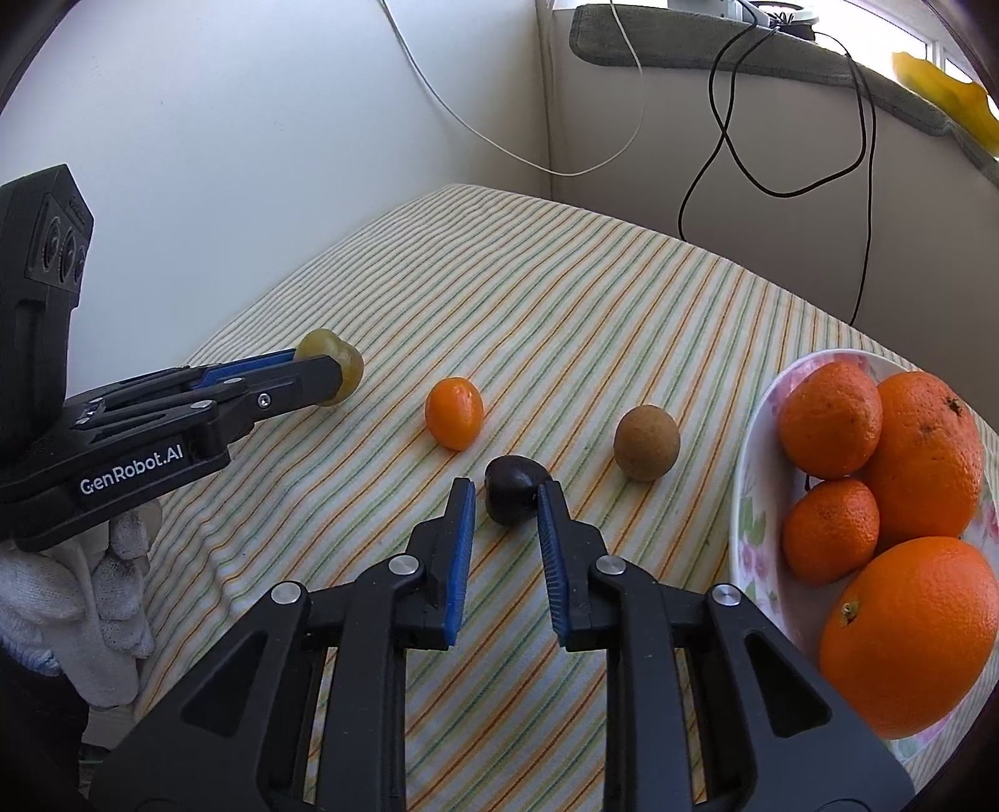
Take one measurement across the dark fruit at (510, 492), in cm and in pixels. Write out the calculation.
Physical span ≈ 2.3 cm
Edge pixels: (497, 523), (525, 458)
Span in pixels = sqrt((525 - 497)^2 + (523 - 458)^2) = 71 px
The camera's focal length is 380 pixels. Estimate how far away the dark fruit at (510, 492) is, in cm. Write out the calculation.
Distance from the camera = focal length * physical span / span in pixels = 380 * 2.3 / 71 = 12.3 cm
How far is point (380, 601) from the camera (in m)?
0.06
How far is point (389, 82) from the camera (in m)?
0.24
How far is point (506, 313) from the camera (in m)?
0.20
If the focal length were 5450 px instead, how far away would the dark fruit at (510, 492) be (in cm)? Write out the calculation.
Distance from the camera = focal length * physical span / span in pixels = 5450 * 2.3 / 71 = 176.5 cm
